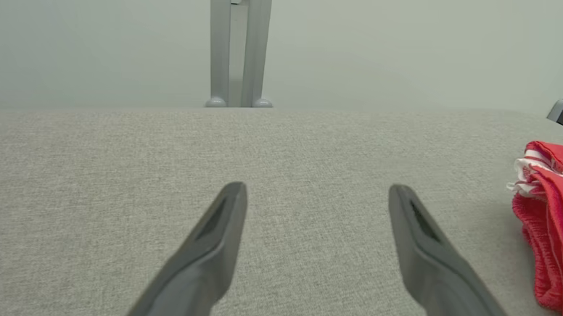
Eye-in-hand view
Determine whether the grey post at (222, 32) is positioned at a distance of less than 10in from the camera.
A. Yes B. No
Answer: B. No
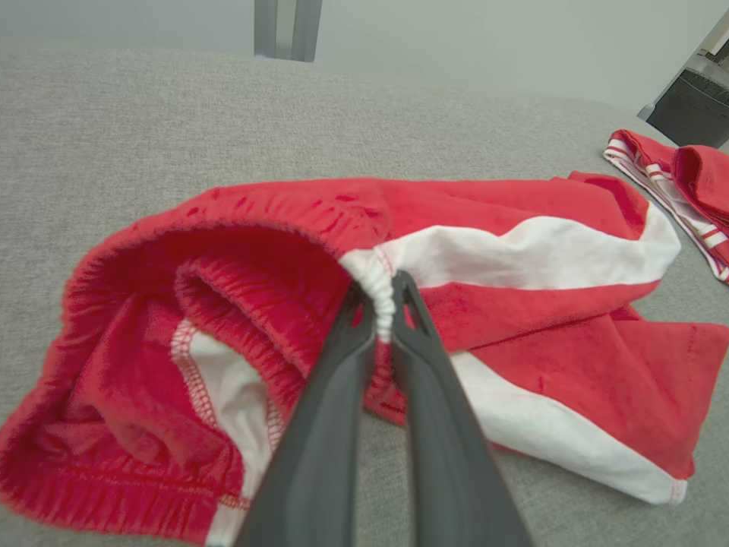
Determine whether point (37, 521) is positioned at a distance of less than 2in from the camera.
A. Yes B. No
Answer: B. No
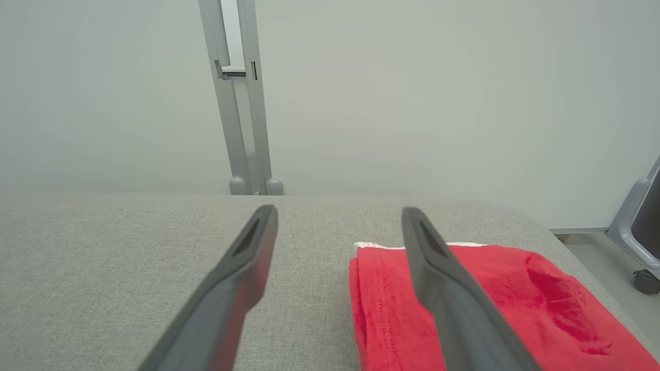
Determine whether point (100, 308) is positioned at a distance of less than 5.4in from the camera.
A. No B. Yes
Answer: A. No
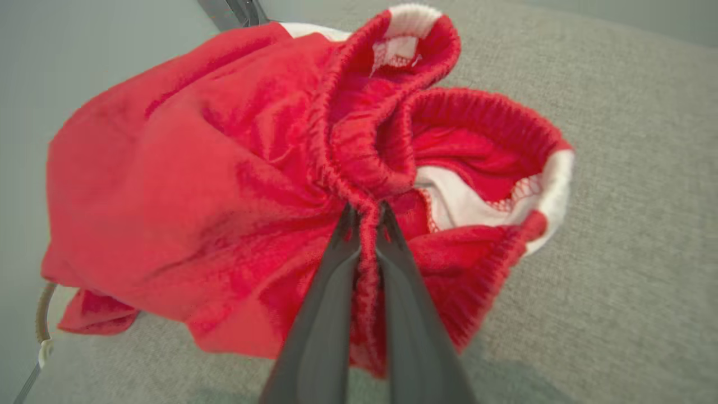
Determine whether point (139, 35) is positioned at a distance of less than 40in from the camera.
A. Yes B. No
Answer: A. Yes
